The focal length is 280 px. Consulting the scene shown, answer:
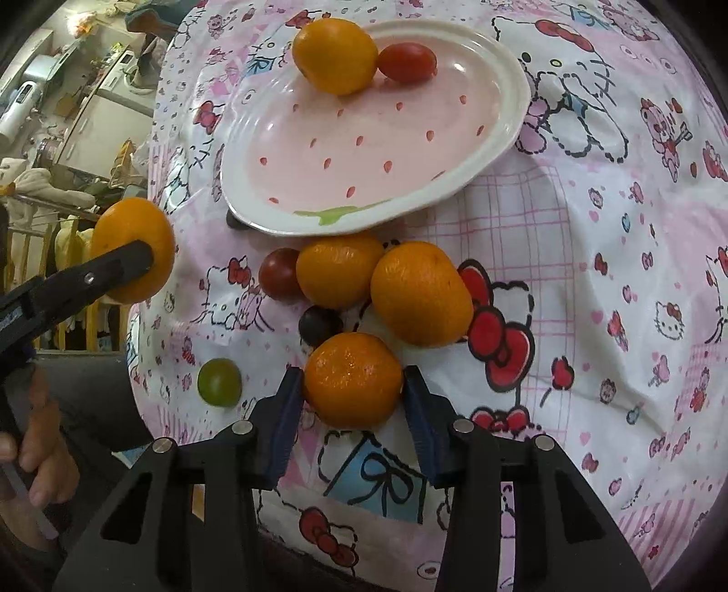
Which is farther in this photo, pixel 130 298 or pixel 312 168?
pixel 312 168

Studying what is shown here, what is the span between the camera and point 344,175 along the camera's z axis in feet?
0.494

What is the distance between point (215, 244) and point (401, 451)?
0.613 ft

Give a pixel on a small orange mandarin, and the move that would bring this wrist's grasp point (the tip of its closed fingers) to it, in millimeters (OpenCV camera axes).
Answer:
(352, 380), offset (-1, -8, -27)

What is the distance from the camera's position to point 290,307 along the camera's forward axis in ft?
0.530

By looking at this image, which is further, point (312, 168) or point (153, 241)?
point (312, 168)

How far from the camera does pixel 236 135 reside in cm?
17.0

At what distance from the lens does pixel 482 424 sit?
0.101 metres

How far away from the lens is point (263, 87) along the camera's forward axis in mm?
189

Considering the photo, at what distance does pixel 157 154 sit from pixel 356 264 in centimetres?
39.8

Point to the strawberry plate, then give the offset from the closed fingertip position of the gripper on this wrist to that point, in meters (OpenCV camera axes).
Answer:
[509,132], offset (0.064, -0.107, -0.042)

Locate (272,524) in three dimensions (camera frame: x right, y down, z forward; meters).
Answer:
(-0.053, 0.145, 0.137)

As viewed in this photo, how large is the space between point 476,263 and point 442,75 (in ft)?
0.428

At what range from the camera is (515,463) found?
0.061m

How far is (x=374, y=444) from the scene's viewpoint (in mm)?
121

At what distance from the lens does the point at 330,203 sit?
5.63 inches

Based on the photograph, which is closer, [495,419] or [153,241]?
[495,419]

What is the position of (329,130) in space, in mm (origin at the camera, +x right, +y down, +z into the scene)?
(-16, -117, 164)

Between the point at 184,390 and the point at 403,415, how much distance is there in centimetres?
17.7
